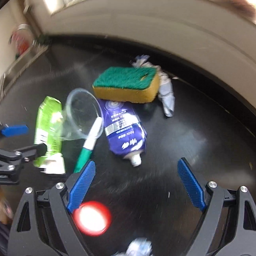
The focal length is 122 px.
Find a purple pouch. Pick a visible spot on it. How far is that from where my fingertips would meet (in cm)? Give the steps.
Where the fingertips would meet: at (138, 163), depth ≈ 12.9 cm
Purple pouch: at (123, 129), depth ≈ 15.8 cm
Forward = object depth − fingertip depth = 15.8 − 12.9 = 2.9 cm
Right of the fingertips ≈ -1.9 cm
Down from the fingertips ≈ -3.6 cm
Straight-line distance = √(forward² + right² + down²) = √(2.9² + (-1.9)² + (-3.6)²) = 5.0 cm
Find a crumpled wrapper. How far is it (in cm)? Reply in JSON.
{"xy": [166, 92], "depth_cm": 18.1}
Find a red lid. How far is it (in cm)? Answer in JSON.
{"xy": [92, 217], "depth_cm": 12.5}
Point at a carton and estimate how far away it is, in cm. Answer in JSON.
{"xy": [48, 126], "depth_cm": 15.3}
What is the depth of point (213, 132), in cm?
17.2
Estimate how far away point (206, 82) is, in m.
0.179
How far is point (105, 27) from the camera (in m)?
0.226
